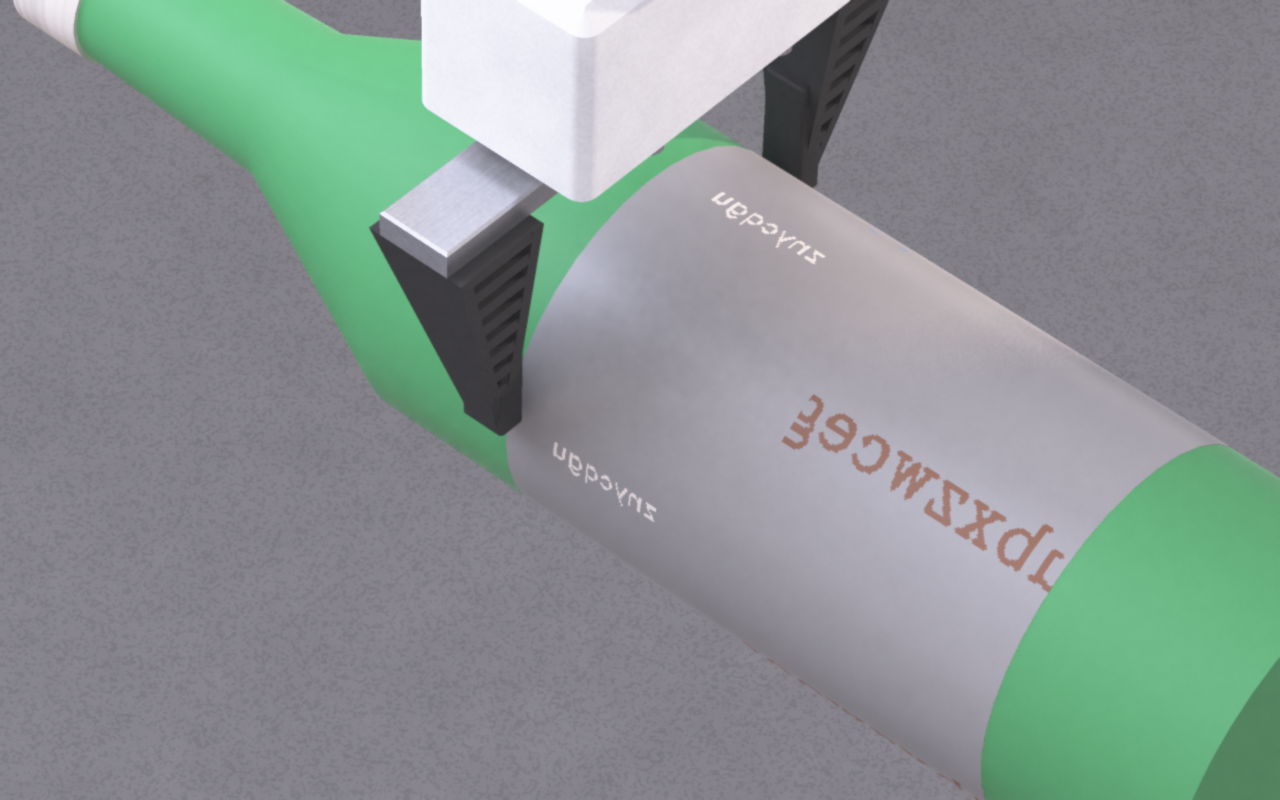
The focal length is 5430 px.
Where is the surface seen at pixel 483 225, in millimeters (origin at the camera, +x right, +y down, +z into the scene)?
(-26, -30, 918)

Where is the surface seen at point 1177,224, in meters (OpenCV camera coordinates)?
(0.262, -0.086, 2.648)

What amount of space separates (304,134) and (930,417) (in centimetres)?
14.5

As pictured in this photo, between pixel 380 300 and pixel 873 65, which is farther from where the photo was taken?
pixel 873 65

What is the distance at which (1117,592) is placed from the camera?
912 millimetres

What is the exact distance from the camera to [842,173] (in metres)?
2.668

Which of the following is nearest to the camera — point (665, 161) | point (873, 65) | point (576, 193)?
point (576, 193)

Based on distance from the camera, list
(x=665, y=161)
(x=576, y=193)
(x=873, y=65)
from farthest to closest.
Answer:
(x=873, y=65)
(x=665, y=161)
(x=576, y=193)

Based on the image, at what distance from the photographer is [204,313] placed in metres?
2.593

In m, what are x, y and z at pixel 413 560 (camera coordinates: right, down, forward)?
(-0.104, 0.074, 2.487)

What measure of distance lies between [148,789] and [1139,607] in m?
1.518

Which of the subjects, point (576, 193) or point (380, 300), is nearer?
point (576, 193)

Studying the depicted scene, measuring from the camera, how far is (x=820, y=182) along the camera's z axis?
266.3 centimetres

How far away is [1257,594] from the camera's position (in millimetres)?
907

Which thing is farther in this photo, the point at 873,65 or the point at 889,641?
the point at 873,65

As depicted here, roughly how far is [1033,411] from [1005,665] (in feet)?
0.151

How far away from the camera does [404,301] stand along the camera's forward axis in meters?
0.982

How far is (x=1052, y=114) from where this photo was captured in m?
2.700

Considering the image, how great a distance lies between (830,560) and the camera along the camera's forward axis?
36.87 inches

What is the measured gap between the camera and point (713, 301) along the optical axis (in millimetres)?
954

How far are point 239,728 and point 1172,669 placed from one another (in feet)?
5.047

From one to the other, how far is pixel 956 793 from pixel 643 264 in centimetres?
145.9

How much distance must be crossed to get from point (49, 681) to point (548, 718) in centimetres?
22.5
